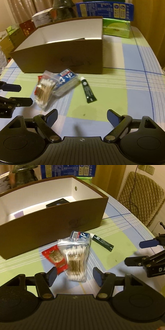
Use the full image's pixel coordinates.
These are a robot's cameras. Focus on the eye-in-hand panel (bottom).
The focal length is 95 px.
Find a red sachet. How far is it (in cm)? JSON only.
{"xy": [55, 257], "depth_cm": 21.9}
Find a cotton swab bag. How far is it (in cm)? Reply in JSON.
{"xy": [76, 261], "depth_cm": 19.9}
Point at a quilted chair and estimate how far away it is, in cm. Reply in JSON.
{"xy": [142, 198], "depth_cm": 58.9}
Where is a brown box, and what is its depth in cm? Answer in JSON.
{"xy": [46, 231], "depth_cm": 22.8}
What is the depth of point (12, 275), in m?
0.207
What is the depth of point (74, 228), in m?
0.269
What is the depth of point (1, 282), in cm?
18.9
